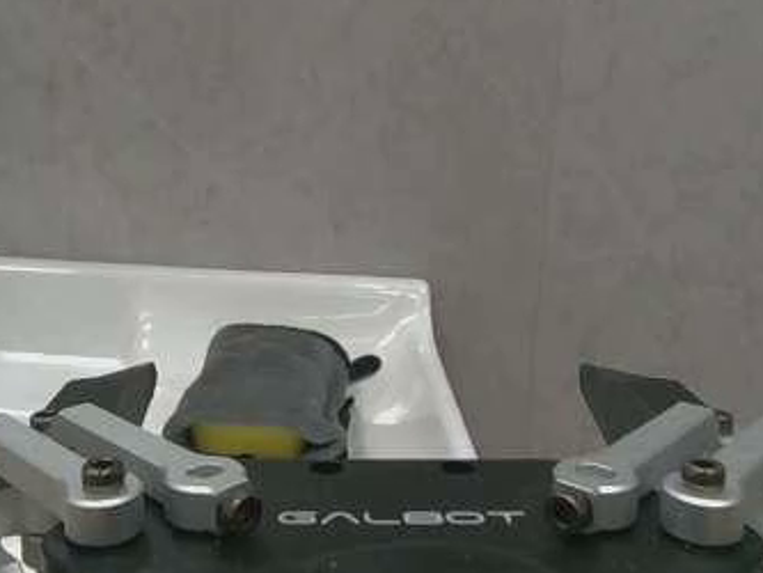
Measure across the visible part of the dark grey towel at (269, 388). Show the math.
Physical size ≈ 9.4 cm
Endpoints: (196, 380), (346, 397)
Size in the image = √((346 - 196)² + (397 - 380)²) = 151 px
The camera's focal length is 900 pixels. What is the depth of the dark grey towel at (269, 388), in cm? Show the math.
Depth = focal length · physical size / size in the image = 900 · 9.4 / 151 = 56.0 cm
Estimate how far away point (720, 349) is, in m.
0.705
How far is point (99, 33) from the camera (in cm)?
67.1
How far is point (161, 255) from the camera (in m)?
0.696
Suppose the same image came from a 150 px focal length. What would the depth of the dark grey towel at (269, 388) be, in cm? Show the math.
Depth = focal length · physical size / size in the image = 150 · 9.4 / 151 = 9.3 cm
